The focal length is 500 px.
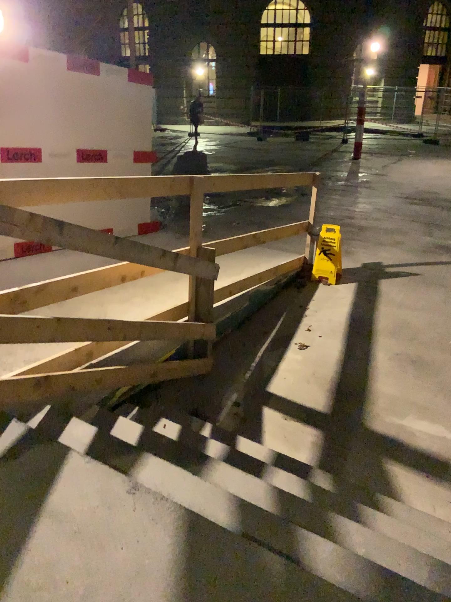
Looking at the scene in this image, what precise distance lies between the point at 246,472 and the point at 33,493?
3.38 ft

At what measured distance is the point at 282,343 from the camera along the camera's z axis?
4.44 m

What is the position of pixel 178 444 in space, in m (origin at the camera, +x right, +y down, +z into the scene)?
(-0.24, 0.78, 2.59)

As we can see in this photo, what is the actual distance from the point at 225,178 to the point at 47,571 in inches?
125

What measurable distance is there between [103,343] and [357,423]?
5.92 feet

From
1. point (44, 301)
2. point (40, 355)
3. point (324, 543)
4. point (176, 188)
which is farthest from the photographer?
point (176, 188)

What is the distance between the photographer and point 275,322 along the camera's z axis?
476cm

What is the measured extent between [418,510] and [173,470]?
137 centimetres

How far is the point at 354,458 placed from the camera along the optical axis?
309cm

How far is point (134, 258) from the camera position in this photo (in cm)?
286

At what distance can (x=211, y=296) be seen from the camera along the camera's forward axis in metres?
4.22

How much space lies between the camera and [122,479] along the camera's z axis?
6.04 ft

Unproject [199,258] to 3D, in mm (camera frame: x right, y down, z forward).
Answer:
(-182, -261, 3645)

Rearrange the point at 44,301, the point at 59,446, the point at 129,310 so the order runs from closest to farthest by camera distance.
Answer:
the point at 59,446
the point at 44,301
the point at 129,310

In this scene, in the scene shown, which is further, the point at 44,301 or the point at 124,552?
the point at 44,301

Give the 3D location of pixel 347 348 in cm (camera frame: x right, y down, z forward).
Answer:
(107, 47, 434)

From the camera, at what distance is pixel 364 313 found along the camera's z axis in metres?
4.89

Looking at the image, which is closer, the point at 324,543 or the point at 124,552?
the point at 124,552

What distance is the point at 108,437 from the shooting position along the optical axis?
2.33 meters

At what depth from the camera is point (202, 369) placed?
12.6ft

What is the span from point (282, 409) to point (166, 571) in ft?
7.14

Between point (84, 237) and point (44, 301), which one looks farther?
point (44, 301)

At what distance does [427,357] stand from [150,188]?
265 centimetres
